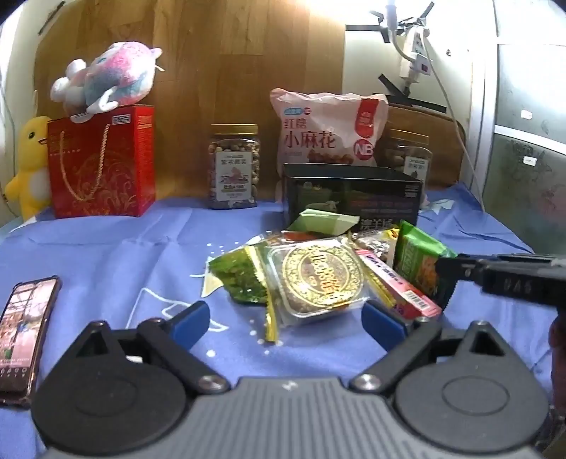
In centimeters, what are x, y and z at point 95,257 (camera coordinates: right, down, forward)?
(-23.5, 1.8, 25.7)

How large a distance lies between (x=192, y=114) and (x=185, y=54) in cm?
13.6

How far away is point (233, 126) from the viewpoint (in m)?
0.411

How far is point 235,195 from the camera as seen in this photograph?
0.451 m

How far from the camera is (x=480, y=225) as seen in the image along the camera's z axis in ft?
1.410

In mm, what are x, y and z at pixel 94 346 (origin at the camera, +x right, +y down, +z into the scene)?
(-66, 35, 66)

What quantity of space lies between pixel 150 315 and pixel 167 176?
0.391m

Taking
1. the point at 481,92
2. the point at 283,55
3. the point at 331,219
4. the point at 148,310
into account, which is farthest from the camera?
the point at 481,92

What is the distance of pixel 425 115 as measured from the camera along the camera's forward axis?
518 millimetres

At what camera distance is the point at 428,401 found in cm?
4.5

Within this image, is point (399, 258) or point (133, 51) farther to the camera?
point (133, 51)

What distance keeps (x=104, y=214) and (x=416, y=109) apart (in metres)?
0.692

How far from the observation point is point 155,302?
0.206m

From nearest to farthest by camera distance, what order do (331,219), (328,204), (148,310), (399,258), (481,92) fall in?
(148,310)
(399,258)
(331,219)
(328,204)
(481,92)

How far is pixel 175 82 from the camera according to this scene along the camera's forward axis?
0.424m

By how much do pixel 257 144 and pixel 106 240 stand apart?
0.960 ft

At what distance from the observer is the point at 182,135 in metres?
0.472

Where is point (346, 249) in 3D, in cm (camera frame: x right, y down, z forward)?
(5.1, 0.6, 23.3)

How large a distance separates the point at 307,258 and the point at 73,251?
305 mm

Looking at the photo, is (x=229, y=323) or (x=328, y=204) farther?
(x=328, y=204)

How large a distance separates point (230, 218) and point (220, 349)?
0.850ft

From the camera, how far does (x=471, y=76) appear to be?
0.496 m

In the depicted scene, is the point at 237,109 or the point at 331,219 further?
the point at 237,109
